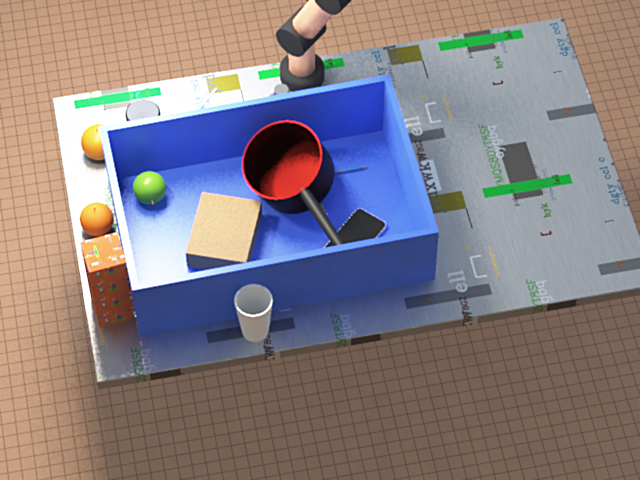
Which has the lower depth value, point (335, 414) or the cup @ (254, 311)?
The cup @ (254, 311) is nearer.
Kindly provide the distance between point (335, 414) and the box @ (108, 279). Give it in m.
Estimated: 0.90 meters.
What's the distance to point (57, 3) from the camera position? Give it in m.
Roughly 5.19 meters from the viewpoint.
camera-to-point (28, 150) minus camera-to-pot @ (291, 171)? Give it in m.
by 0.85 meters
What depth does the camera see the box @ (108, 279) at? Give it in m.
Somewhere near 3.78 meters.
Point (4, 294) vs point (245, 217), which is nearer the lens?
Point (245, 217).
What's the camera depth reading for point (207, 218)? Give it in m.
Point (207, 218) sits about 3.99 meters away.
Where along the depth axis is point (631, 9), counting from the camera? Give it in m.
Looks like 5.16 meters.
